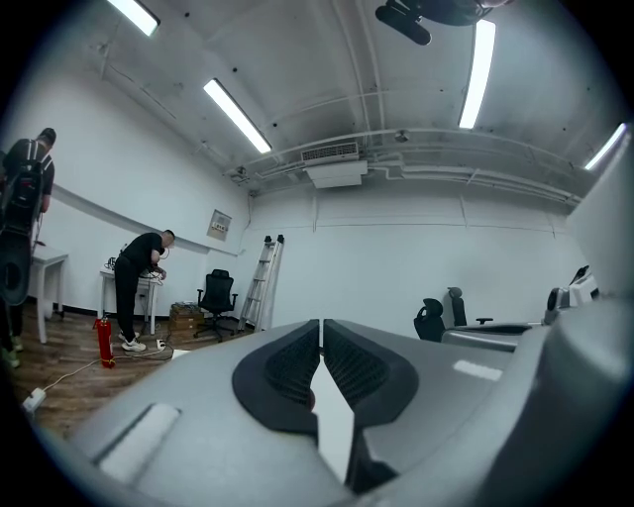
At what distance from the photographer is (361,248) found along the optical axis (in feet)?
7.046

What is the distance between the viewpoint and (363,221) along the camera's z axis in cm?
223.8

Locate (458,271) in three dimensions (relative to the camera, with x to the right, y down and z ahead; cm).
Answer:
(188.9, 26.6, 160.0)

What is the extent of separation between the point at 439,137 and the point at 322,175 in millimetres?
1843

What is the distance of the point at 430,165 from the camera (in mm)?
1507

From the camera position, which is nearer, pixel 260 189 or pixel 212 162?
pixel 212 162

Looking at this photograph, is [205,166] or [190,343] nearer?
[190,343]

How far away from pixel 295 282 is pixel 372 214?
161.9 cm

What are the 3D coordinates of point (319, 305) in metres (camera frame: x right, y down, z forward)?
(0.005, 0.784, 2.130)

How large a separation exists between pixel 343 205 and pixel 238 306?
2650 mm

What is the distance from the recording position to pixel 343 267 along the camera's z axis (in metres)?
2.160

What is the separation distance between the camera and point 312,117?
1.572m

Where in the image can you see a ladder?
(265,282)

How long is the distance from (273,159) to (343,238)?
5.793 feet

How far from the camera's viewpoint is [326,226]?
241.1cm

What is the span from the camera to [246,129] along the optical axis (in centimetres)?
132.7

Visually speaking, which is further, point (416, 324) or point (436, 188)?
point (436, 188)

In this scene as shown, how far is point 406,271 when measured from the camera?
1862 millimetres
